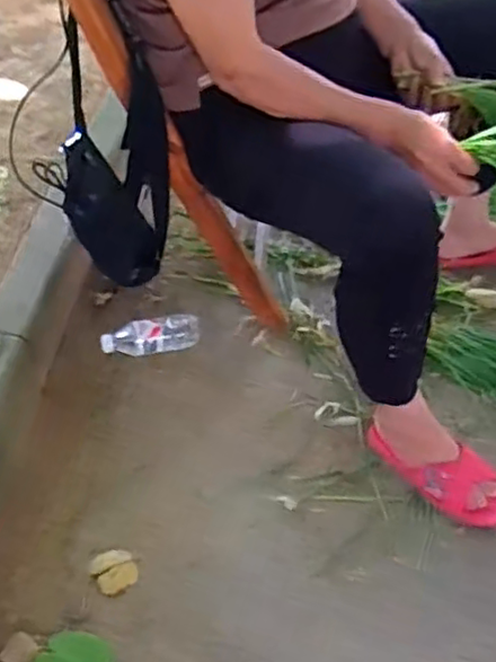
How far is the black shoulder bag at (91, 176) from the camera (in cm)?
101.6
